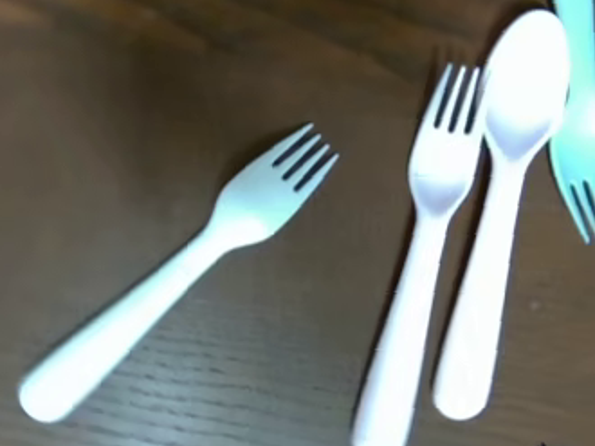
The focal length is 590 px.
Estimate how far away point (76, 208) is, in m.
0.229
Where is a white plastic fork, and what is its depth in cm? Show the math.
Position in the image: (264, 197)
Opposite edges: (32, 416), (321, 142)
Size in pixels = √((321 - 32)² + (416 - 142)²) = 398 px
Real size ≈ 15.9 cm
Distance = focal length × real size / size in pixels = 590 × 15.9 / 398 = 23.6 cm
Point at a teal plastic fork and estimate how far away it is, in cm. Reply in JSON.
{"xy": [583, 141], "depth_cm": 23.0}
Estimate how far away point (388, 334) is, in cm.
23.8
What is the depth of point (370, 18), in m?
0.225
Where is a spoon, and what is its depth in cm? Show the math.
Position in the image: (527, 65)
Opposite edges: (471, 417), (538, 10)
Size in pixels = √((538 - 471)² + (417 - 10)²) = 412 px
Real size ≈ 16.0 cm
Distance = focal length × real size / size in pixels = 590 × 16.0 / 412 = 22.9 cm
